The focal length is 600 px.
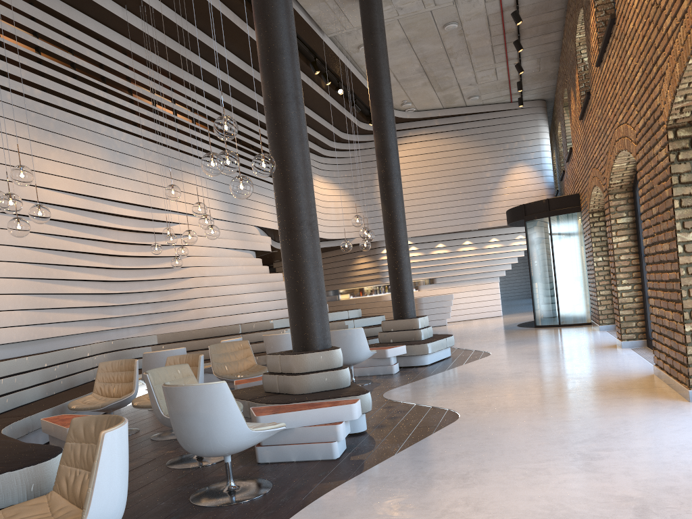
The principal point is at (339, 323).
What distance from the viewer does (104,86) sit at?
841 cm

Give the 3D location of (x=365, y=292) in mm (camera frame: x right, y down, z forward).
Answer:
(854, -1012, 19439)

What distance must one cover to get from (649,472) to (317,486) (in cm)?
193

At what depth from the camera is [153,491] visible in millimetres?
4073

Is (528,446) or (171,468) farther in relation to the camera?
(171,468)

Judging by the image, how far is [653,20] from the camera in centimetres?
489

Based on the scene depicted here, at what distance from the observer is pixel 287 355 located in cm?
538

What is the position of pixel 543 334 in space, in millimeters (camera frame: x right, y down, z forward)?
(3990, 212, 11621)

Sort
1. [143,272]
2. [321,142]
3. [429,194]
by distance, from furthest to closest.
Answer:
1. [429,194]
2. [321,142]
3. [143,272]

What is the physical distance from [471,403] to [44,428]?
3974 millimetres

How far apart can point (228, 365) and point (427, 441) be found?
3754mm

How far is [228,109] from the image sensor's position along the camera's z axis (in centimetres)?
1210

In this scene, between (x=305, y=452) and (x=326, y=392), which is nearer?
(x=305, y=452)

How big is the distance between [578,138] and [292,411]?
9.67 metres

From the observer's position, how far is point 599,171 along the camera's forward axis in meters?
9.01

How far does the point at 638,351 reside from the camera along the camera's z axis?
8.00 m

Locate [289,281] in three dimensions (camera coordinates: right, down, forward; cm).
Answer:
(-46, -39, 551)

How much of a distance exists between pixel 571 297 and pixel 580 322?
0.56 m

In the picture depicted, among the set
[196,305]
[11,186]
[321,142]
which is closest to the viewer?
[11,186]

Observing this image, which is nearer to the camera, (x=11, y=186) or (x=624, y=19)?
(x=624, y=19)

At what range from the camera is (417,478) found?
12.1 feet

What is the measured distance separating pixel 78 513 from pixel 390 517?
150 centimetres

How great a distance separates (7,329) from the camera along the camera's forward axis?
21.4 ft
